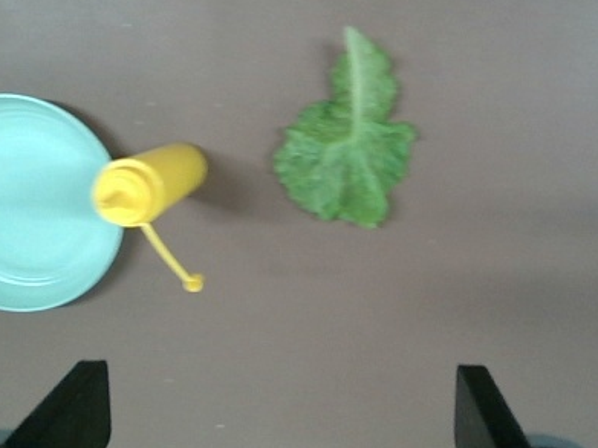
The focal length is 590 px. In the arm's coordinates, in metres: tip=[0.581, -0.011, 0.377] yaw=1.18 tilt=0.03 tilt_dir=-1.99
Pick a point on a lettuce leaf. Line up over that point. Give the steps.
Lettuce leaf: at (341, 159)
Going straight down, the gripper lands at: (324, 183)
Offset right in the image: about 0.015 m
Offset up in the image: about 0.021 m
Image right, in the arm's axes = (cos(yaw), sin(yaw)) = (cos(1.18), sin(1.18)) = (0.381, 0.925)
Image up, in the arm's axes = (-sin(yaw), cos(yaw)) = (-0.925, 0.381)
Move = offset right * image right + offset up * image up = 0.015 * (0.381, 0.925) + 0.021 * (-0.925, 0.381) = (-0.014, 0.022) m
Goal = tip + move = (0.581, -0.011) + (-0.014, 0.022) = (0.567, 0.011) m
Distance to move = sqrt((-0.014)^2 + 0.022^2) = 0.026 m
Lined up before moving (within 0.02 m)? 0.026 >= 0.02, so no
